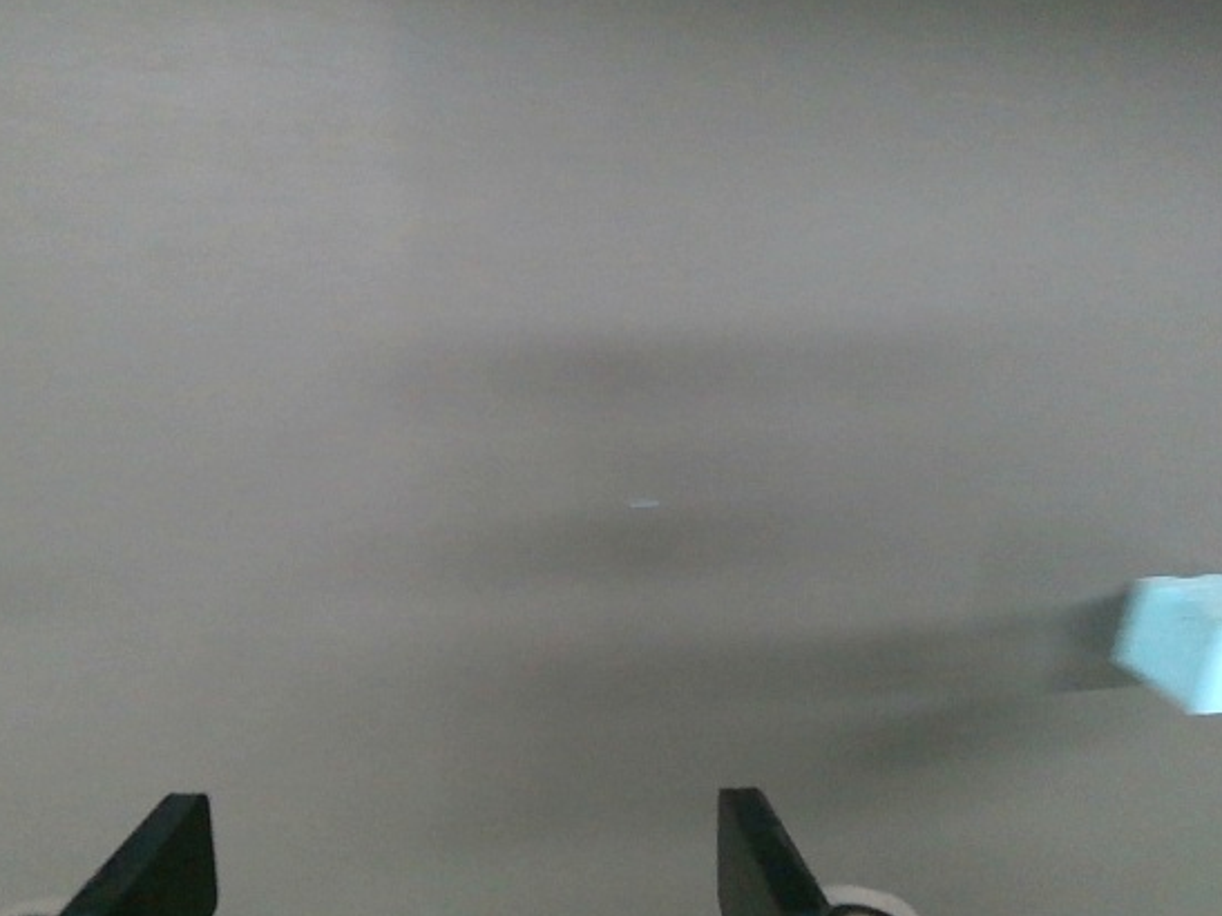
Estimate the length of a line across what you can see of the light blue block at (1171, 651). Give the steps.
True size ≈ 7.3 cm
Edges: (1171, 577), (1171, 698)
Apparent size = 698 − 577 = 121 px
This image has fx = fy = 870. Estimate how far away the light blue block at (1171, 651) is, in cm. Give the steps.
Depth = focal length × true size / apparent size = 870 × 7.3 / 121 = 52.5 cm
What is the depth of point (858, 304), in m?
0.445
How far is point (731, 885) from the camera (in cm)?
14.0
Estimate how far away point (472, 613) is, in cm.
48.2
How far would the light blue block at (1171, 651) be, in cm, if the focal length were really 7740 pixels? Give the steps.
Depth = focal length × true size / apparent size = 7740 × 7.3 / 121 = 467.0 cm
